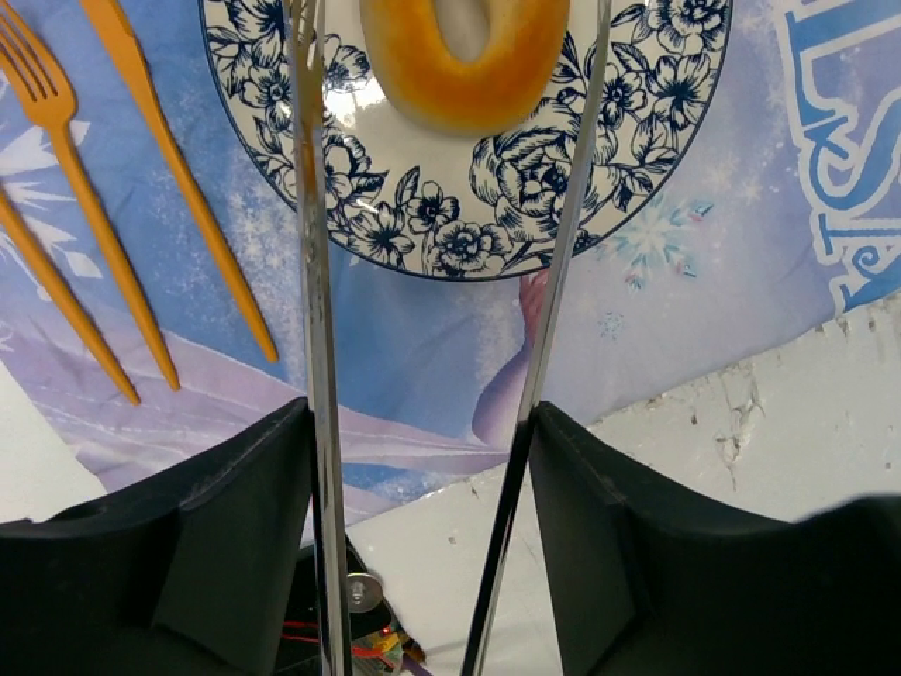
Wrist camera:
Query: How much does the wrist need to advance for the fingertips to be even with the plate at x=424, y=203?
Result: 5.2 inches
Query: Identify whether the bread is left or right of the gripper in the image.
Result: Right
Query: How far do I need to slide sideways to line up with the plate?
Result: Left 0.2 inches
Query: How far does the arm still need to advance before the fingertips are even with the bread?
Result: 5.0 inches
